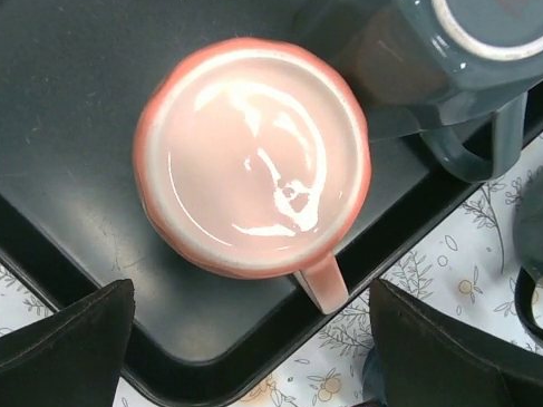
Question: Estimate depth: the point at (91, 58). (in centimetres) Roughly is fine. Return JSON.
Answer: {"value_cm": 21}

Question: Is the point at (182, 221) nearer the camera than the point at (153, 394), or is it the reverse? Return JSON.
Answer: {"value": "point at (182, 221)"}

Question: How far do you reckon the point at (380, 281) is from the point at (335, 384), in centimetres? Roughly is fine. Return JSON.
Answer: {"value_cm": 14}

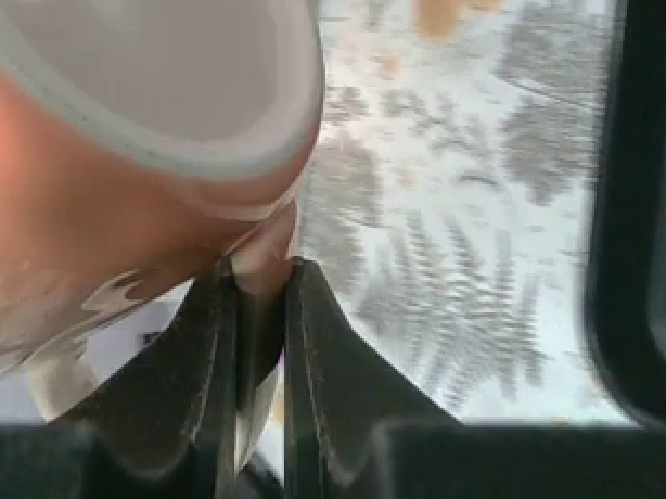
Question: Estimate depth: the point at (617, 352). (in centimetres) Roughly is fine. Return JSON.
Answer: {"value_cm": 33}

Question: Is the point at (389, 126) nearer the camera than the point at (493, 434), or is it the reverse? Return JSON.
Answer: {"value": "point at (493, 434)"}

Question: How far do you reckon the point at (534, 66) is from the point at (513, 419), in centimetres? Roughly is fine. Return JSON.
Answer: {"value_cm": 16}

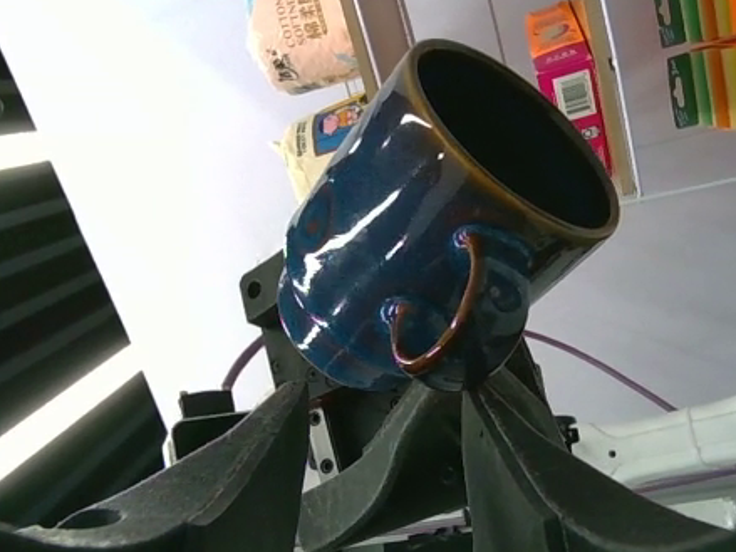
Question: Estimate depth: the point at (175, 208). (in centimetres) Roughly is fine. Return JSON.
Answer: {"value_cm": 91}

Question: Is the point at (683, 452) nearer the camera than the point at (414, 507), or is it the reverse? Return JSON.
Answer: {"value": "point at (414, 507)"}

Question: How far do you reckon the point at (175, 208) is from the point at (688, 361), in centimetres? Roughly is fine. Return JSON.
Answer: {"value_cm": 70}

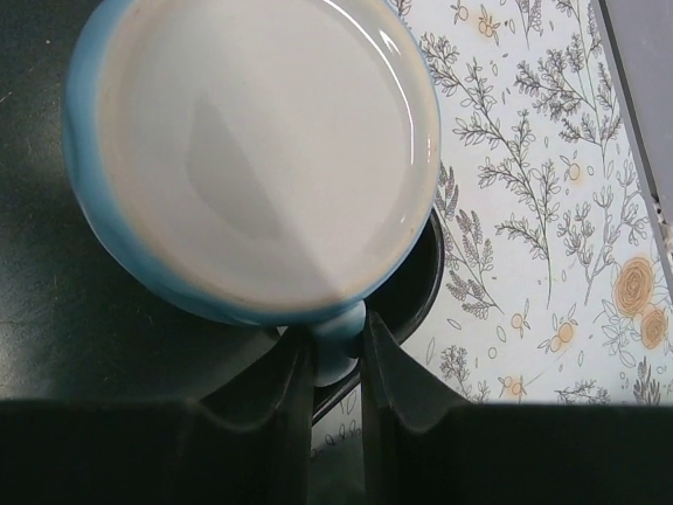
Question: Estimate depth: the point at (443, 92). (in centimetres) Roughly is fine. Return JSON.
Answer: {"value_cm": 21}

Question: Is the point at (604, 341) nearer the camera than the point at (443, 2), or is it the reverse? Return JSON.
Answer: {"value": "point at (443, 2)"}

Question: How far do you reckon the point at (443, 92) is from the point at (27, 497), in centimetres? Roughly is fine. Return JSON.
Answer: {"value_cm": 21}

